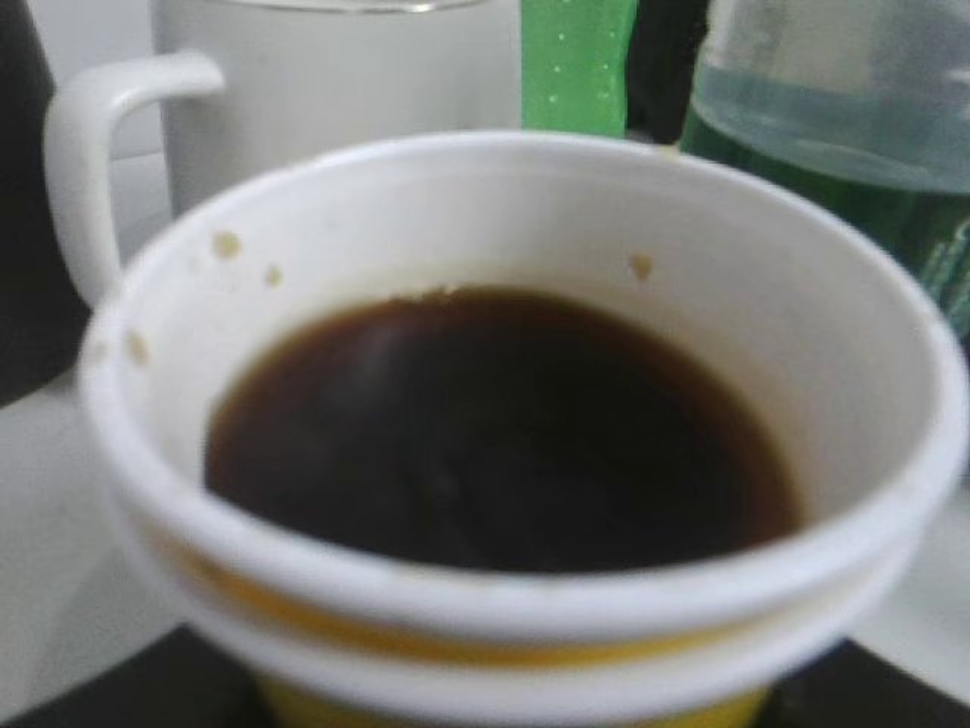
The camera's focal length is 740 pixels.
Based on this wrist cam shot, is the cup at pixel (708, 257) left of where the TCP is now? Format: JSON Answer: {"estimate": false}
